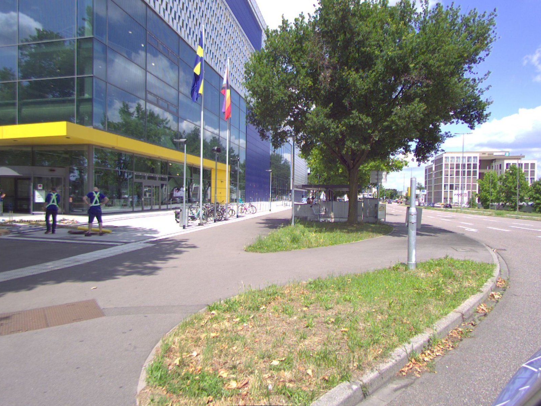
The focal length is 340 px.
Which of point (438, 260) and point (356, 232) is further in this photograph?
point (356, 232)

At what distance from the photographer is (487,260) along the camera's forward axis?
27.7 feet

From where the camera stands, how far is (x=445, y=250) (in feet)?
32.6

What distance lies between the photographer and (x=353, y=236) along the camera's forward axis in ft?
41.1

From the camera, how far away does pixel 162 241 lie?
1174 cm

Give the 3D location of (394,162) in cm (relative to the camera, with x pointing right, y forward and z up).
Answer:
(1475, 4034, 467)

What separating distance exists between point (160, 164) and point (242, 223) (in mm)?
39005

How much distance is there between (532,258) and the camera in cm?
933

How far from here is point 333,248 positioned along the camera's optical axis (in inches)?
399

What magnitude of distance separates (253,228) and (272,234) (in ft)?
13.1

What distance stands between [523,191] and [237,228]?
82452 mm

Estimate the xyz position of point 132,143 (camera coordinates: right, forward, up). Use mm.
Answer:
(-9762, 23425, 4059)

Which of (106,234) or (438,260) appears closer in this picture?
(438,260)

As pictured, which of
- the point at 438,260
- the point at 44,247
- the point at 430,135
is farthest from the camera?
the point at 430,135

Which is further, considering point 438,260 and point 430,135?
point 430,135

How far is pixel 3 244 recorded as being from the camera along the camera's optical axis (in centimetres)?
1044

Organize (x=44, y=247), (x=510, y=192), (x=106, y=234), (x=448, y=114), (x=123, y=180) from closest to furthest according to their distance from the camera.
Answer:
(x=44, y=247) < (x=106, y=234) < (x=448, y=114) < (x=123, y=180) < (x=510, y=192)

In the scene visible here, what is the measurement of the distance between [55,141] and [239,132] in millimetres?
29268

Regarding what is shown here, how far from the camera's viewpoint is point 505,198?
257ft

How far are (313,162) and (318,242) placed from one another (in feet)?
107

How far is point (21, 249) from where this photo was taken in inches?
377

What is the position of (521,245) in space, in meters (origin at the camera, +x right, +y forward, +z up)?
(9.11, 12.39, -1.46)

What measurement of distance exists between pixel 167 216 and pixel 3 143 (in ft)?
37.9
